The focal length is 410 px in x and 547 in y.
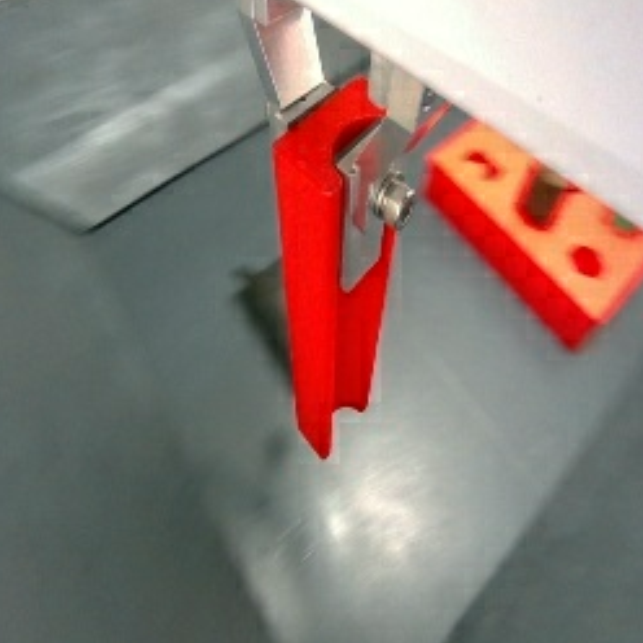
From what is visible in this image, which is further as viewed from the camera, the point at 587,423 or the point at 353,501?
the point at 587,423

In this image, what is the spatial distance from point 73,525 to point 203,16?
48.5 centimetres

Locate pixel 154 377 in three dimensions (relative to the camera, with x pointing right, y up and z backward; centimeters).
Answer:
(-17.6, -4.4, -42.1)

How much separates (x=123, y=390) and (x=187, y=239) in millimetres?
172

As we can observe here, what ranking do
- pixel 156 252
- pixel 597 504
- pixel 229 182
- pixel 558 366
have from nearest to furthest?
pixel 597 504, pixel 558 366, pixel 156 252, pixel 229 182

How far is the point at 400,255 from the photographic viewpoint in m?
0.497

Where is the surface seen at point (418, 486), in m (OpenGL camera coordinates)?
(0.091, -0.117, -0.384)

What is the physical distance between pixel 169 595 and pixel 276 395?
0.169 metres

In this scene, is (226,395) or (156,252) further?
(156,252)

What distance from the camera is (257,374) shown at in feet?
1.398

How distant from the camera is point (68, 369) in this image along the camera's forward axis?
35.8cm

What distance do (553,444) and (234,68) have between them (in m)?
0.521

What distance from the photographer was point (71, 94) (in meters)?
0.473

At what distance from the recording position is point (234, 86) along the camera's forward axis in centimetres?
55.6

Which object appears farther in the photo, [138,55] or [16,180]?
[138,55]

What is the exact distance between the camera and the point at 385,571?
35.3 centimetres

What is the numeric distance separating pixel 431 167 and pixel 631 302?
0.847ft

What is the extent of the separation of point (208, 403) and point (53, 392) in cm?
13.7

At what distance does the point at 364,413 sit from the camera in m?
0.412

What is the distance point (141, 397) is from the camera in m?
0.392

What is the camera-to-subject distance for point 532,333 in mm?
455

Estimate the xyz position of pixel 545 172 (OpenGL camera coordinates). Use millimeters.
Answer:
(229, 115, -416)

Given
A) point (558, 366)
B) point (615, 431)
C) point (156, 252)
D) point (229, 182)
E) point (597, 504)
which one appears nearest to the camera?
point (597, 504)
